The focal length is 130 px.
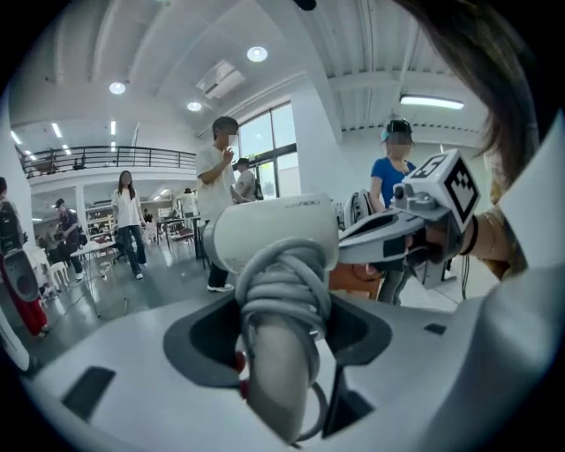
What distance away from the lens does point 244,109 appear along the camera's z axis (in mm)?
3925

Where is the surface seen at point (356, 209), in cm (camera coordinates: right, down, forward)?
(53.1, -11.4, 84.9)

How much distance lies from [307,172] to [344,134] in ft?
4.617

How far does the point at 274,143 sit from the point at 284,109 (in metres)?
1.323

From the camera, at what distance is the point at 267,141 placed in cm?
427.1

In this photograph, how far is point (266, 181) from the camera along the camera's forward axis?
15.201ft

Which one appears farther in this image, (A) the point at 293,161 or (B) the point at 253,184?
(A) the point at 293,161

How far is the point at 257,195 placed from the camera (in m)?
2.100

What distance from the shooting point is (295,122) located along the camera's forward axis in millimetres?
3300

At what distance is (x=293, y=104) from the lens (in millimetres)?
3169

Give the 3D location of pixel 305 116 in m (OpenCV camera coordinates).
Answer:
(0.732, -3.137, 3.106)

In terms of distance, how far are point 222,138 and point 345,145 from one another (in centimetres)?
317.2

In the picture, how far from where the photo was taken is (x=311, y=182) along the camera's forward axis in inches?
138.21

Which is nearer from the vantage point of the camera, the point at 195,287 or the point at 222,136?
the point at 222,136

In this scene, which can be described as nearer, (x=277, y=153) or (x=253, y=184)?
(x=253, y=184)

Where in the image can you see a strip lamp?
(430, 102)

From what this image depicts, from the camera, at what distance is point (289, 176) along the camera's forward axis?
4213 millimetres

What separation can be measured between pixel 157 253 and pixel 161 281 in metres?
1.766
